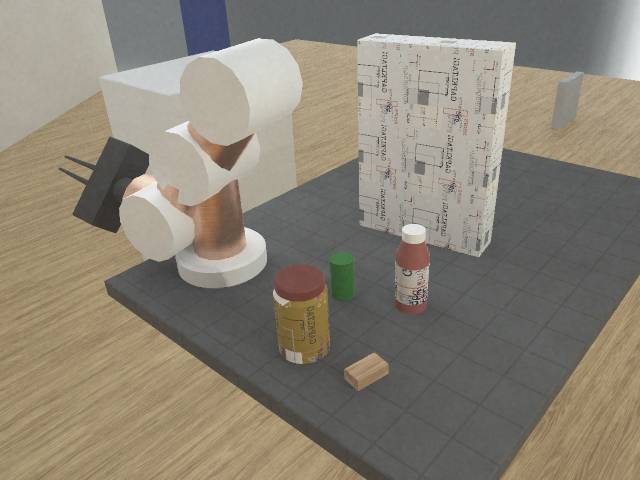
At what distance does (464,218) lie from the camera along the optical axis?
0.846 meters

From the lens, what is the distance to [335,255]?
0.771 m

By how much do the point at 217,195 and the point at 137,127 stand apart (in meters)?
1.269

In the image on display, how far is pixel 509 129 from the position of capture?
11.655ft

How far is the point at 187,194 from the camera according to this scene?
757mm

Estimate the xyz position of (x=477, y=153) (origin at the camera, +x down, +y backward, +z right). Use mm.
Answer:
(-124, -787, 227)

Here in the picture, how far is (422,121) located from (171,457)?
3.735 ft

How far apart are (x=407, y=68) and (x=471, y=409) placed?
1.559ft

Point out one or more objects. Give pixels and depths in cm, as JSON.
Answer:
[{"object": "box", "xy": [432, 135], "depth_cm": 81.5}, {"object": "jar", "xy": [301, 313], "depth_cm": 62.6}]

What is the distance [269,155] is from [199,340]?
1.438 meters

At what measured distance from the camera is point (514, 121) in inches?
145.03

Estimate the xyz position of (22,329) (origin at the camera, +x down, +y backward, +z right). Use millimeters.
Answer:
(323, -1972, -1072)

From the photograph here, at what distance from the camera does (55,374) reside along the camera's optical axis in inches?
69.31

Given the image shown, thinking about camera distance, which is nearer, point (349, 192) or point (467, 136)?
point (467, 136)

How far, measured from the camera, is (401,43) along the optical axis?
77.8cm

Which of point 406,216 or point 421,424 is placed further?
point 406,216

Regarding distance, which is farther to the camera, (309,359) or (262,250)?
(262,250)

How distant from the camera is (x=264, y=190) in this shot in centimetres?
212.3
